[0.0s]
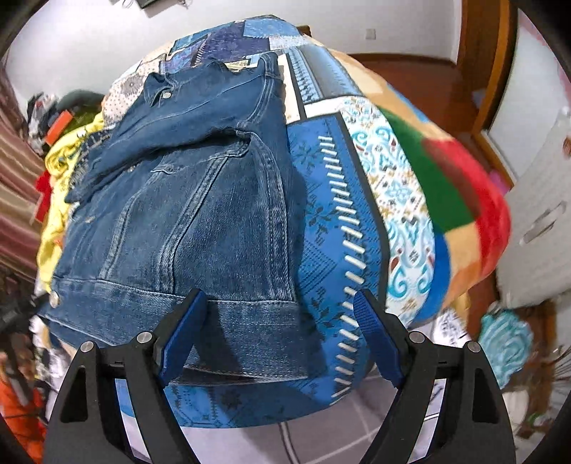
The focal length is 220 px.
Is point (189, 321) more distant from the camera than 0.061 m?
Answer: yes
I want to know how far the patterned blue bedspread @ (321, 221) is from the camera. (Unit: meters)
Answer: 0.15 m
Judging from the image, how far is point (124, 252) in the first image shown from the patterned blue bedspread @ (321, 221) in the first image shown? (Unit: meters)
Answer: 0.14 m
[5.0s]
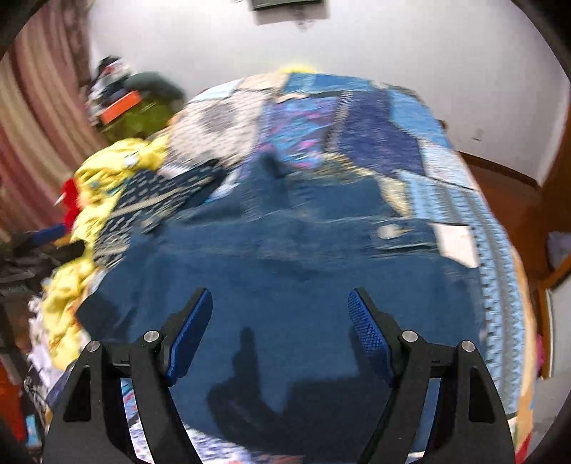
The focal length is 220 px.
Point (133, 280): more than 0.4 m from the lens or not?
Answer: no
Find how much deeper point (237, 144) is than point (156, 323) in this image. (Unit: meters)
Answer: 0.29 m
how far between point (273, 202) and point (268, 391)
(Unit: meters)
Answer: 0.20 m
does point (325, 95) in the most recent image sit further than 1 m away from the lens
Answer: no
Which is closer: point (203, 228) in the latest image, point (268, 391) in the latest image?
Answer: point (268, 391) in the latest image
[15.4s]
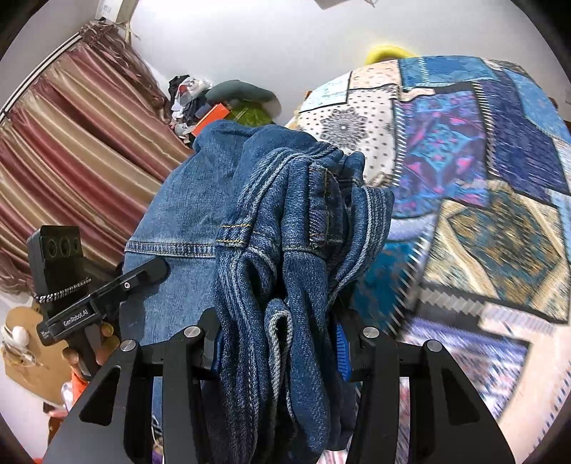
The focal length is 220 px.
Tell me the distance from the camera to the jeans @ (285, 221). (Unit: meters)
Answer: 0.09 m
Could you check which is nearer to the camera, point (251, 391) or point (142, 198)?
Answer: point (251, 391)
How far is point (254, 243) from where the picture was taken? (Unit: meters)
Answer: 0.08 m
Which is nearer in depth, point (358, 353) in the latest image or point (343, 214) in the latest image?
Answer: point (358, 353) in the latest image
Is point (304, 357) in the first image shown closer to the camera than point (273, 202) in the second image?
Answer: yes
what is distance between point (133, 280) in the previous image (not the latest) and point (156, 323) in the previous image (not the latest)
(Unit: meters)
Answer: 0.09 m
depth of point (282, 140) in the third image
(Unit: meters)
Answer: 0.13 m
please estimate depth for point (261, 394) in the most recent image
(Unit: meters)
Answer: 0.06 m
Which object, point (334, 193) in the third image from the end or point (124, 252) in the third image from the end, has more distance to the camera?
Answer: point (334, 193) in the third image from the end
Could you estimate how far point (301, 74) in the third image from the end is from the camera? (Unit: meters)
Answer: 0.27 m
